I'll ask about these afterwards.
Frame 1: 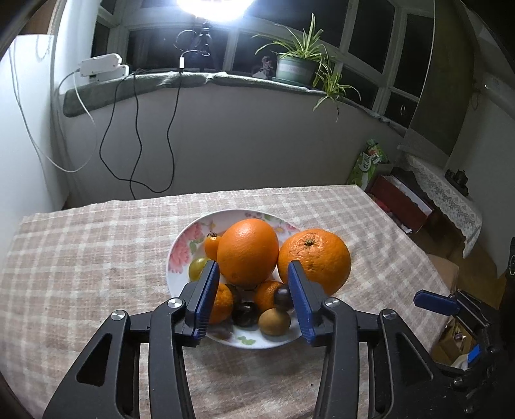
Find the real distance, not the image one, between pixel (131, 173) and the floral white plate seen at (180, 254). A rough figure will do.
~43 cm
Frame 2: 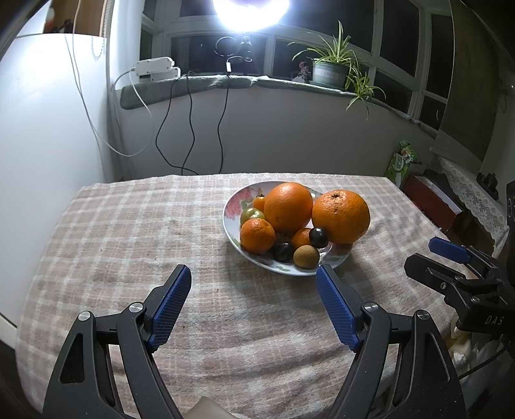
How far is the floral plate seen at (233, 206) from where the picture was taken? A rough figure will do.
Approximately 27 cm.
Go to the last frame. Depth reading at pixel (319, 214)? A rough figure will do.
About 22 cm from the camera.
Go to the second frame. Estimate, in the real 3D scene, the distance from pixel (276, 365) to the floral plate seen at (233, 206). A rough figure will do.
Roughly 20 cm.
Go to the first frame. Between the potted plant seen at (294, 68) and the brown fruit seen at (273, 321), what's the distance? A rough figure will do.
Close to 70 cm.
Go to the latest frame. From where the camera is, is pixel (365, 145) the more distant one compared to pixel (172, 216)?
Yep.
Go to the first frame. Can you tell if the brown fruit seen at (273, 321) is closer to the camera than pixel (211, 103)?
Yep.
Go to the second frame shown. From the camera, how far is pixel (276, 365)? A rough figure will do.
Looks like 14 cm.
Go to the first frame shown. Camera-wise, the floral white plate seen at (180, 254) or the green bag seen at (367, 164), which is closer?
That's the floral white plate.
